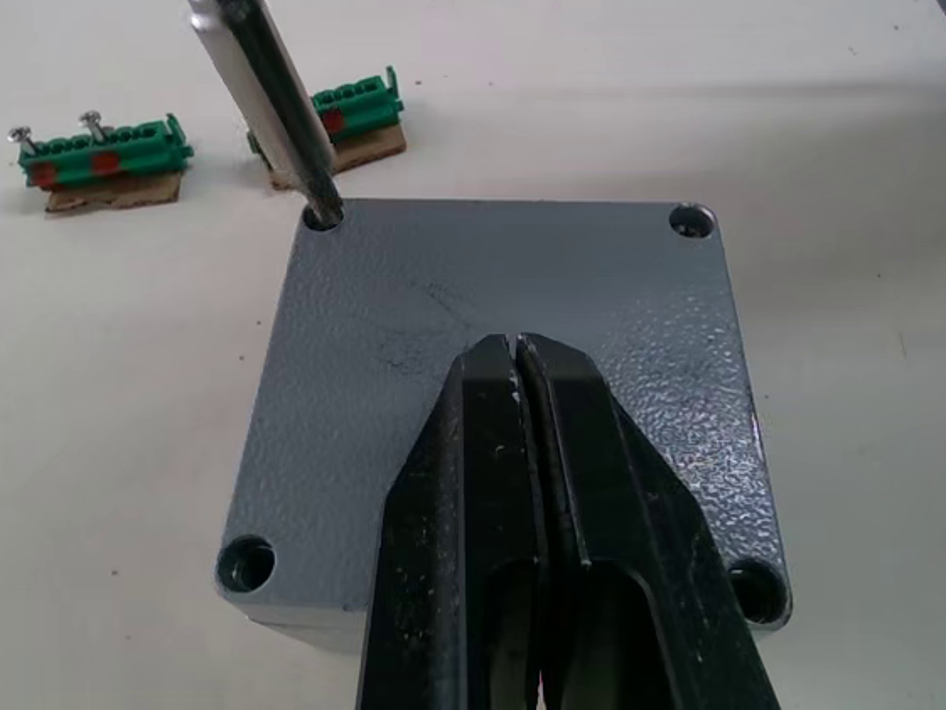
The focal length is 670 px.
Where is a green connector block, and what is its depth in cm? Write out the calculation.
Position in the image: (147, 149)
Endpoints: (26, 174), (184, 139)
Span in the image = sqrt((184 - 26)^2 + (174 - 139)^2) = 162 px
True span ≈ 4.8 cm
Distance from the camera = focal length * true span / span in the image = 670 * 4.8 / 162 = 19.9 cm
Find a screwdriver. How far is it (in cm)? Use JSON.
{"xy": [233, 22], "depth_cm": 8.6}
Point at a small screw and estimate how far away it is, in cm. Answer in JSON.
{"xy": [19, 135], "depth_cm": 19.6}
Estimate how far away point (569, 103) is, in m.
0.217
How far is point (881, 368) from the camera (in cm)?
16.0
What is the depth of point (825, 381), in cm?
15.9
